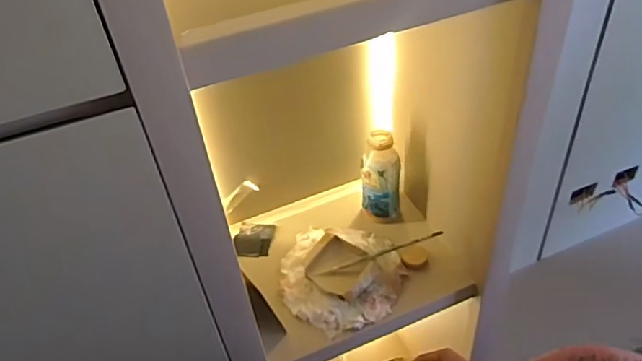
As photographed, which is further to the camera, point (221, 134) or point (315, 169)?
point (315, 169)

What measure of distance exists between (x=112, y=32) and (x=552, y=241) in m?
1.254

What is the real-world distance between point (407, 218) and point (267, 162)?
0.251 meters

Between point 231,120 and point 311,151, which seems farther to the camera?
point 311,151

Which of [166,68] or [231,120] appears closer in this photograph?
[166,68]

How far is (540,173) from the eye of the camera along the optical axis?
121.5 cm

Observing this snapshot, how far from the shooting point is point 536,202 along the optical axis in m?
1.270

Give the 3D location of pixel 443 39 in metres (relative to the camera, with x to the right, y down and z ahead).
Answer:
(0.160, -0.184, 0.703)

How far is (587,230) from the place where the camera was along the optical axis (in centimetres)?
132.7

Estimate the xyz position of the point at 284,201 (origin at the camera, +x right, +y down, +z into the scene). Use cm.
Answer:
(-6.2, 3.5, 91.7)

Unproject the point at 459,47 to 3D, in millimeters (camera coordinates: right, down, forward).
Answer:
(175, -169, 684)

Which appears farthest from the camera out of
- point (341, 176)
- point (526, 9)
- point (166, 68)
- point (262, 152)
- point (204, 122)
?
point (341, 176)

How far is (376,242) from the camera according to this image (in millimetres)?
859

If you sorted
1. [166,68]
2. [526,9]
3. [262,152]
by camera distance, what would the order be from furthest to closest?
[262,152], [526,9], [166,68]

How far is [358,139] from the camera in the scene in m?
0.913

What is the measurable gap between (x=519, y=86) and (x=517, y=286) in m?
1.345

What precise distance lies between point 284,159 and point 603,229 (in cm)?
88.8

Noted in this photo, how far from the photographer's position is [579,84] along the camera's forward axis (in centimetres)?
105.7

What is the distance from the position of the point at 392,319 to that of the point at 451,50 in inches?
14.75

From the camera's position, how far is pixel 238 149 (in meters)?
0.827

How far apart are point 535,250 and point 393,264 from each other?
700 millimetres

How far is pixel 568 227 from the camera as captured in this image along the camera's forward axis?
4.346 ft

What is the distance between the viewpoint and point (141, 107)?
1.287 feet
